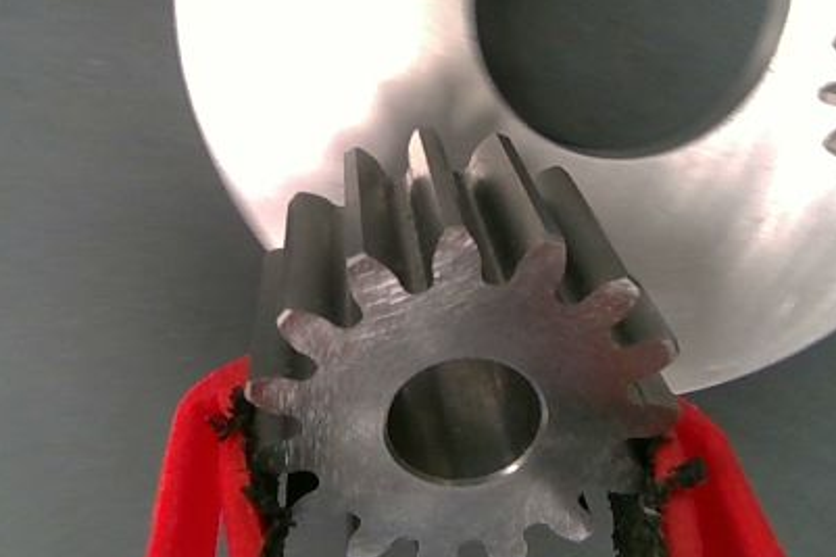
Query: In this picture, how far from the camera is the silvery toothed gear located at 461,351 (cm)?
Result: The depth is 7.5 centimetres.
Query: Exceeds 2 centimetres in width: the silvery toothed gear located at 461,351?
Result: yes
